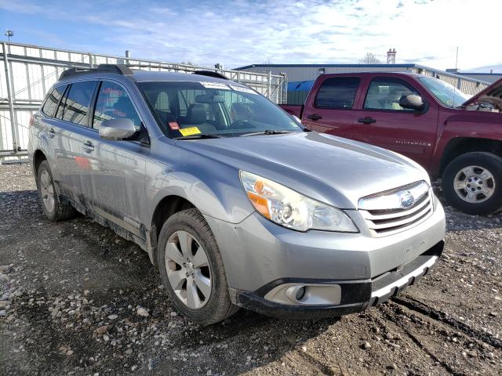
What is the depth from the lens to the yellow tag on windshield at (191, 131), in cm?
317.2
